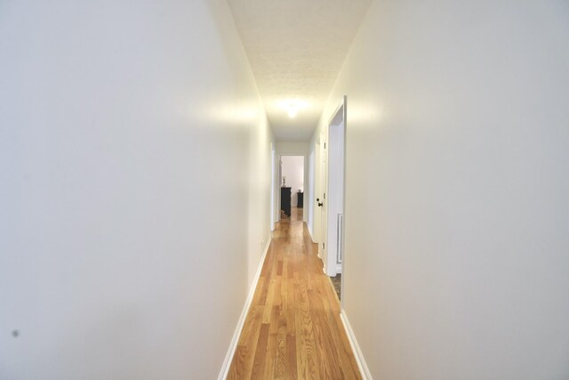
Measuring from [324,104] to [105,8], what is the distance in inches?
121

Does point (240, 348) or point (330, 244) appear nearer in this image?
point (240, 348)

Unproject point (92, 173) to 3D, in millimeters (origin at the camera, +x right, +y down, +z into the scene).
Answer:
(-412, -34, 485)

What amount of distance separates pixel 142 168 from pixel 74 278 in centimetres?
31

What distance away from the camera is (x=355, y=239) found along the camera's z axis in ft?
5.74

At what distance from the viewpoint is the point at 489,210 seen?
22.8 inches

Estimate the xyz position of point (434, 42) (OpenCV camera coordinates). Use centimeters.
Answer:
(54, -53, 81)

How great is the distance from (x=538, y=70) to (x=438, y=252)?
55cm

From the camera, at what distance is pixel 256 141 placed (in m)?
2.74

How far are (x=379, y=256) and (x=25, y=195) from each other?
1.38 meters

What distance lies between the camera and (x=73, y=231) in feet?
1.47

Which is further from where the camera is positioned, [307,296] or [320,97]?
[320,97]

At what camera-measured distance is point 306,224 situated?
6270 mm

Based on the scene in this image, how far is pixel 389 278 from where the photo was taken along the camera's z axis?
1153mm

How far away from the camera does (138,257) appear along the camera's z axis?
25.0 inches

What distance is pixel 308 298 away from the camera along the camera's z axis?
244 cm

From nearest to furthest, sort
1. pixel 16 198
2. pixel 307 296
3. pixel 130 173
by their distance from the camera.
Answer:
pixel 16 198 → pixel 130 173 → pixel 307 296

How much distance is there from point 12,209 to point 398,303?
1.28 meters

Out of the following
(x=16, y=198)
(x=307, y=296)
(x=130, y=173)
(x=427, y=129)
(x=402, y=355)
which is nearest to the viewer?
(x=16, y=198)

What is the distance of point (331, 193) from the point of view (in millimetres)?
2984

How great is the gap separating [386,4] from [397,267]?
53.8 inches

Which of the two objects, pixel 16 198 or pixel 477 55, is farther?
pixel 477 55

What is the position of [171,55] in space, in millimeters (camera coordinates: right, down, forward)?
(-392, -464, 783)
